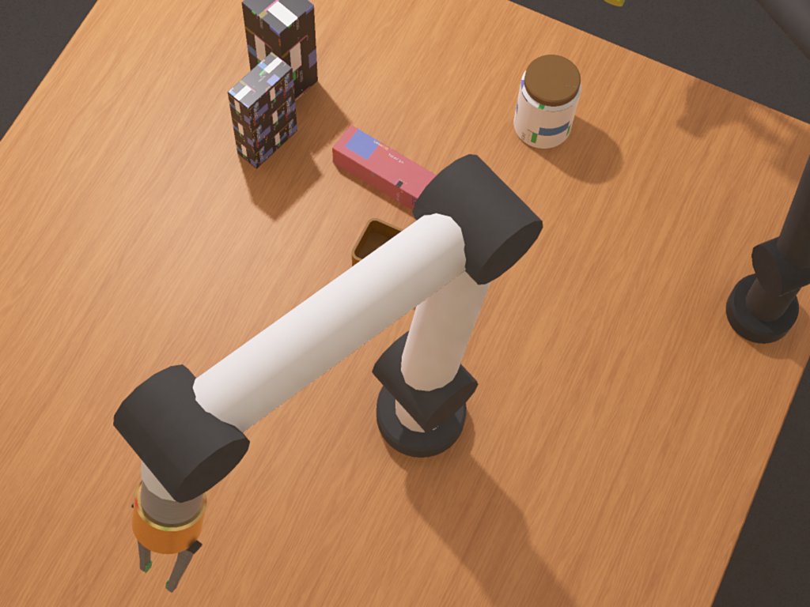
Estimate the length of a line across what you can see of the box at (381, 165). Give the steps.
Actual size ≈ 5.9 cm
Edge pixels: (370, 184), (392, 148)
Size in pixels = √((392 − 370)² + (184 − 148)²) = 42 px
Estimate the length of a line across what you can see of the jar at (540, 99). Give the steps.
Actual size ≈ 8.1 cm
Edge pixels: (519, 94), (576, 108)
Size in pixels = √((576 − 519)² + (108 − 94)²) = 59 px
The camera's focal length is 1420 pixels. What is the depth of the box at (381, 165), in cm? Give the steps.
Distance from the camera = focal length × actual size ÷ size in pixels = 1420 × 5.9 ÷ 42 = 199.5 cm
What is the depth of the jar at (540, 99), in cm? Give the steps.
Distance from the camera = focal length × actual size ÷ size in pixels = 1420 × 8.1 ÷ 59 = 194.9 cm
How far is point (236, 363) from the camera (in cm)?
135.1
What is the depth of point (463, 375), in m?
1.720
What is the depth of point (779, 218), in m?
2.016
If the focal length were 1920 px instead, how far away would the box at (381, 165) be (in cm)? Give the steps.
Distance from the camera = focal length × actual size ÷ size in pixels = 1920 × 5.9 ÷ 42 = 269.7 cm
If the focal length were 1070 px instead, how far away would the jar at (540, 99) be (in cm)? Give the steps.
Distance from the camera = focal length × actual size ÷ size in pixels = 1070 × 8.1 ÷ 59 = 146.9 cm
